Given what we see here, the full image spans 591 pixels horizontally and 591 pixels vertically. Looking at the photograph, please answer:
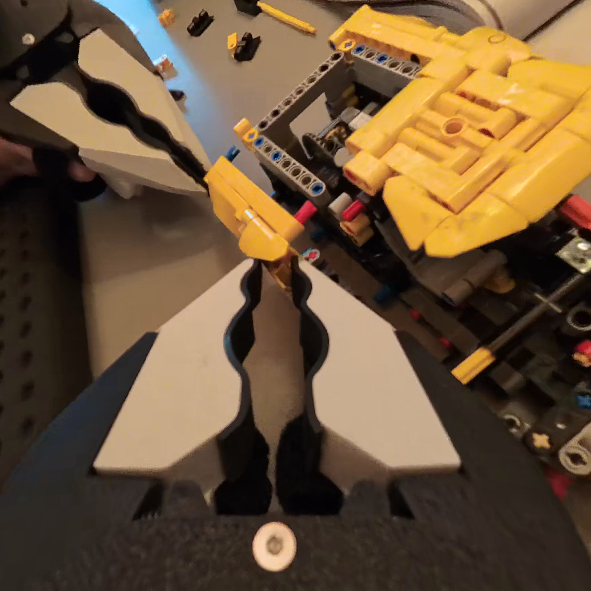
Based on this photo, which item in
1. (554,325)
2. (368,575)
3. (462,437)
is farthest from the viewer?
(554,325)

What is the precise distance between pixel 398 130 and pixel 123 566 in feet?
0.408

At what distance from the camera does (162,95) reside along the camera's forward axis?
18.7cm

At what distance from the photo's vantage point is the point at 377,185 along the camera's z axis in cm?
11.2

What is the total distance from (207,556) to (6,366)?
0.744 feet

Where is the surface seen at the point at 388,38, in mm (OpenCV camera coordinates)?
(41, -114, 161)

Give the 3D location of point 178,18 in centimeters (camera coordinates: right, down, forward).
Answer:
(-11.9, -28.1, 36.2)

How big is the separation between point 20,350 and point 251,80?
24.4 cm

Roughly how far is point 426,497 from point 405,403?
1.9 centimetres

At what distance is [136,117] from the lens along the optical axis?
0.629ft

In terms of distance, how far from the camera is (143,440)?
67 mm

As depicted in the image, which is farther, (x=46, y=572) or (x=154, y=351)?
(x=154, y=351)

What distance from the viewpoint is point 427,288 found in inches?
5.62

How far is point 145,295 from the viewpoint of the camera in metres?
0.220

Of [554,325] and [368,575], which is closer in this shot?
[368,575]

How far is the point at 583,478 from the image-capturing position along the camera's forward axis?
0.381ft

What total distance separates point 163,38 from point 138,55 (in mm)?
213

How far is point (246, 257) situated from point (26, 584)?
167 millimetres

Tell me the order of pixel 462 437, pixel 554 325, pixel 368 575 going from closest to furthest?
pixel 368 575, pixel 462 437, pixel 554 325

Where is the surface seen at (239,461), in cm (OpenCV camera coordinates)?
(-1.2, 3.5, 7.4)

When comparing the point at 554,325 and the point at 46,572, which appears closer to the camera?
the point at 46,572

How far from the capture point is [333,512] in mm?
136

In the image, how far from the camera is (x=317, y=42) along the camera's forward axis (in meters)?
0.261
